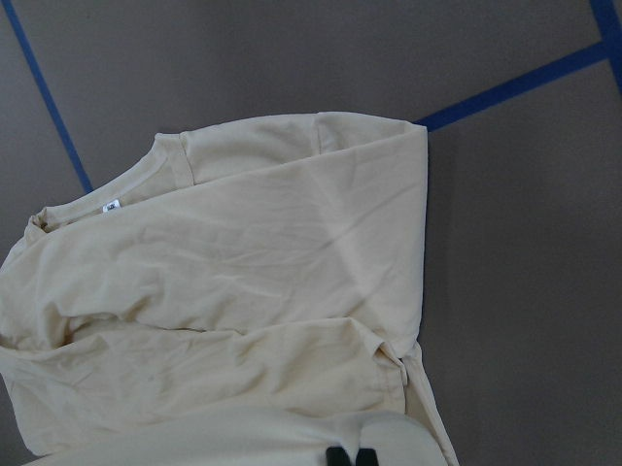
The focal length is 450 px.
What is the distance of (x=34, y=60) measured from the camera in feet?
1.271

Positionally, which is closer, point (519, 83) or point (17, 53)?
point (519, 83)

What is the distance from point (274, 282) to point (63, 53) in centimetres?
26.2

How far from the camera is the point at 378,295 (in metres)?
0.319

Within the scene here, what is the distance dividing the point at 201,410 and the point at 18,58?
0.349 meters

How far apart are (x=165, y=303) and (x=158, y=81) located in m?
0.181

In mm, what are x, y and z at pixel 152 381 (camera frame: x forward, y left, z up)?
(414, 148, -138)

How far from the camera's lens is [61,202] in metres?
0.409

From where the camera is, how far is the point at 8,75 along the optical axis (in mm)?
401

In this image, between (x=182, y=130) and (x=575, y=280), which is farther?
(x=182, y=130)

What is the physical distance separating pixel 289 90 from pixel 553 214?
18.9 centimetres

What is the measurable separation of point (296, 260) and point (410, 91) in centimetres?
14.1

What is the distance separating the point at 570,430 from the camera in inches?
11.65

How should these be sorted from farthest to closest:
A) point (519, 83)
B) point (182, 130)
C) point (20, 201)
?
1. point (20, 201)
2. point (182, 130)
3. point (519, 83)

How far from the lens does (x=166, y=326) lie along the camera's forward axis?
0.392 meters

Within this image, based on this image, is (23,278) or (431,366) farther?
(23,278)

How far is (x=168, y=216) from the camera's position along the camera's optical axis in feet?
1.183

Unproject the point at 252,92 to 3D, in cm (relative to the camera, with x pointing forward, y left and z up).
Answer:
(32.2, 4.3, 10.0)

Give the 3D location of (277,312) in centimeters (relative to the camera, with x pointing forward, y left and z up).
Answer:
(35.1, 2.7, -6.3)

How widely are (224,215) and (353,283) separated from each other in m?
0.110

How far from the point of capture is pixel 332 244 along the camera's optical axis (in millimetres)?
320

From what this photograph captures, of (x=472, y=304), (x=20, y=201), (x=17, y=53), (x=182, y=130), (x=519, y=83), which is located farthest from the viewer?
(x=20, y=201)

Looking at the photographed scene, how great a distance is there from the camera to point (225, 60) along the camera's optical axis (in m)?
0.323
